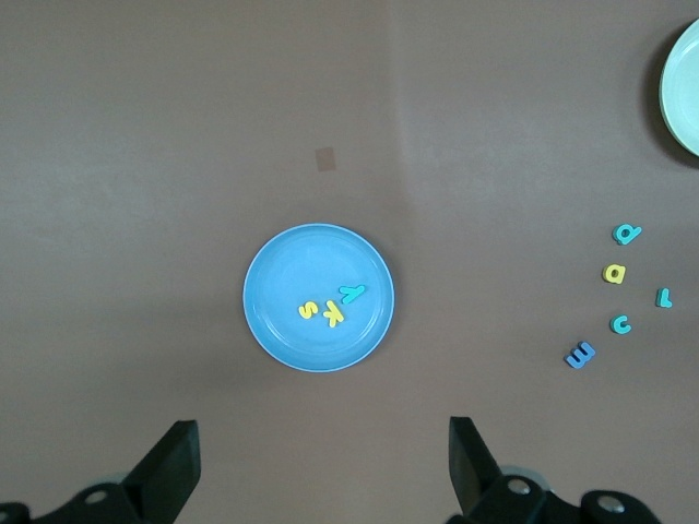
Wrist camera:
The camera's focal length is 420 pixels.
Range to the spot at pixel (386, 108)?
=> I'd estimate 55.2 centimetres.
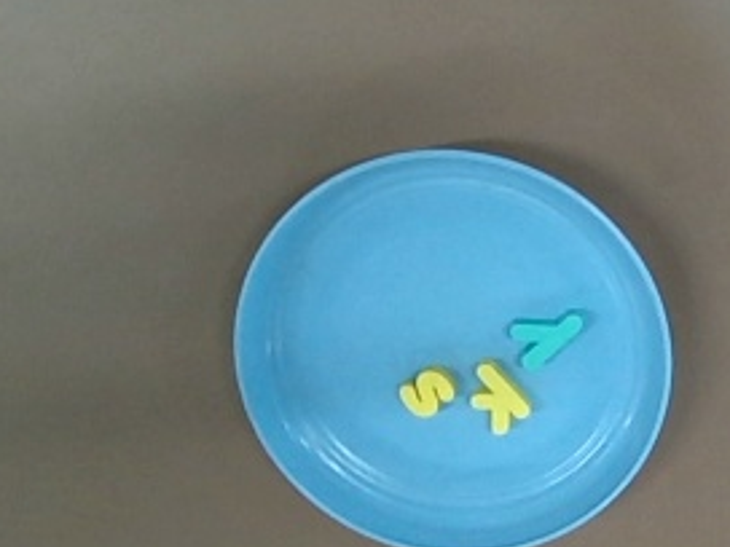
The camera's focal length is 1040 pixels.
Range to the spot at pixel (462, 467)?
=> I'd estimate 50.0 centimetres.
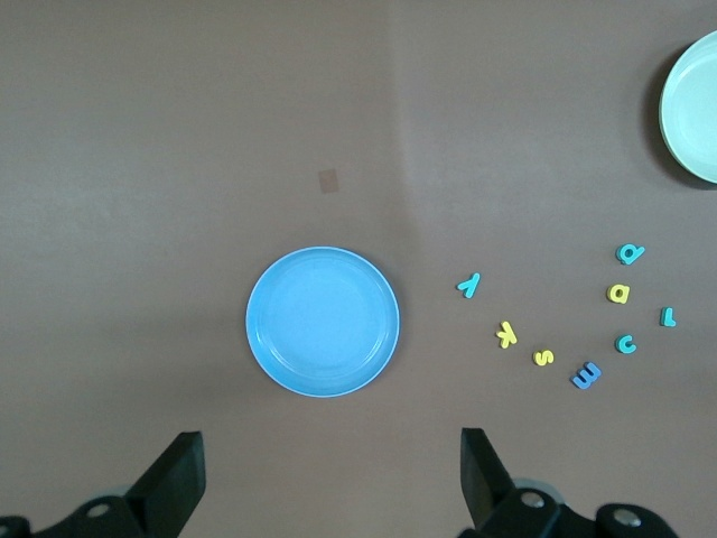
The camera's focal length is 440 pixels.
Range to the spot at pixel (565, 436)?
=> I'd estimate 60.4 centimetres.
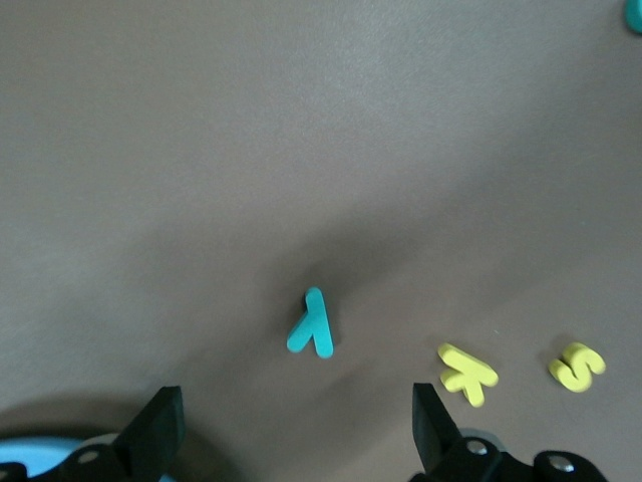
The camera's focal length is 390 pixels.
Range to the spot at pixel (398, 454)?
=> I'd estimate 21.5 centimetres.
